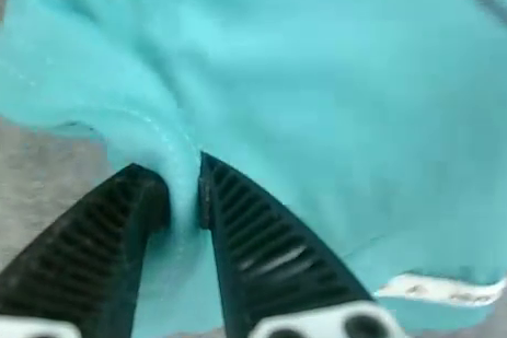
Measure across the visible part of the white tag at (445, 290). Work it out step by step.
Real size: about 4.0 cm
Opposite edges: (382, 288), (503, 292)
Size in the image = sqrt((503 - 382)^2 + (292 - 288)^2) = 121 px
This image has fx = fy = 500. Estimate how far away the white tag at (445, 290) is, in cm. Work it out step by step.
Depth = focal length * real size / size in the image = 500 * 4.0 / 121 = 16.5 cm
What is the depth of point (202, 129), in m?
0.148
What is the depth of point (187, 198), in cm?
12.8
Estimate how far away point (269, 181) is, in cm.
15.5
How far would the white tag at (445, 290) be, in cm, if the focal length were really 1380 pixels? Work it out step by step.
Depth = focal length * real size / size in the image = 1380 * 4.0 / 121 = 45.6 cm
